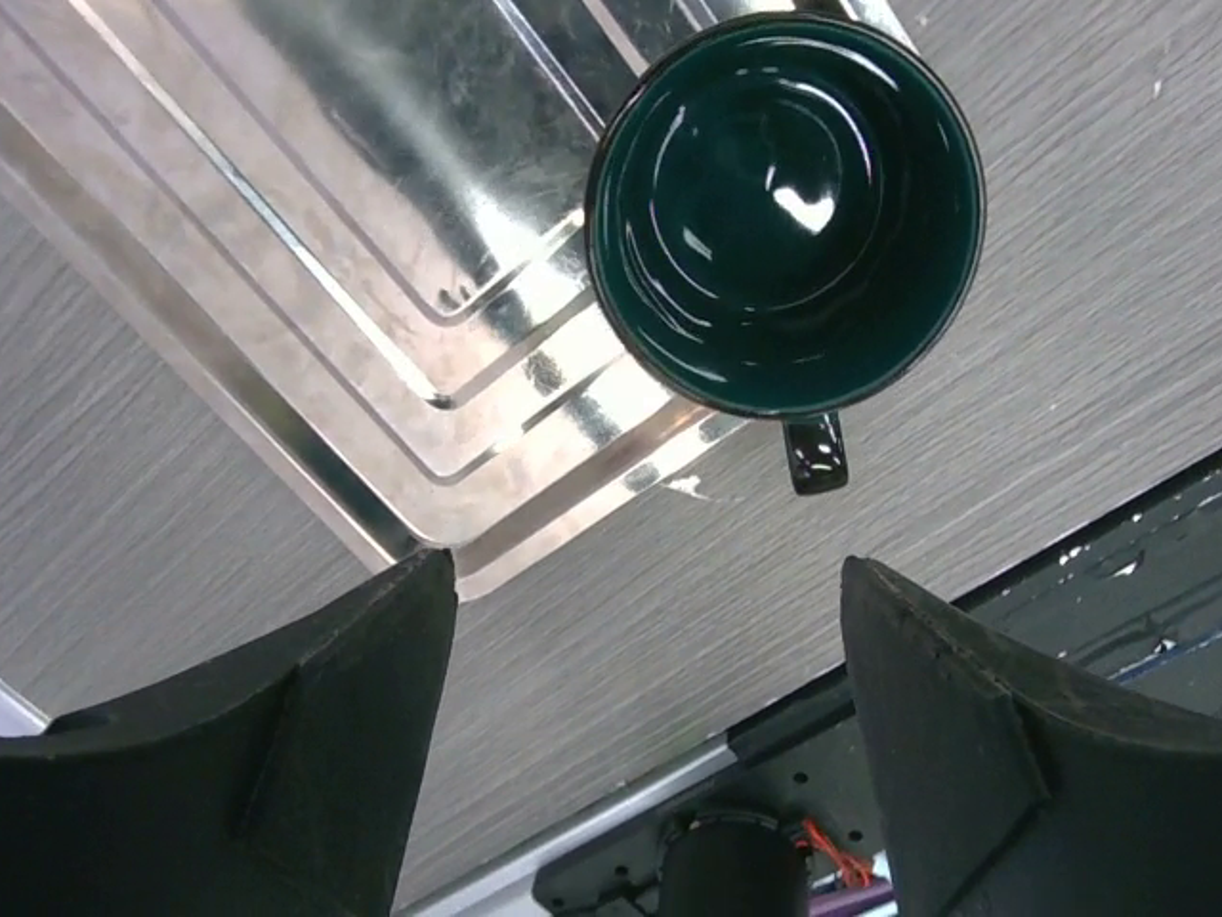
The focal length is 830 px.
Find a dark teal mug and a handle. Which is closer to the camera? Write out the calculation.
Dark teal mug: at (785, 190), depth ≈ 24.8 cm
Handle: at (812, 438), depth ≈ 21.7 cm
Depths: 21.7 < 24.8
Answer: handle
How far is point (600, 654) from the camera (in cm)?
34.3
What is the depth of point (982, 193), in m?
0.175
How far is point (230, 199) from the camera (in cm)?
27.8
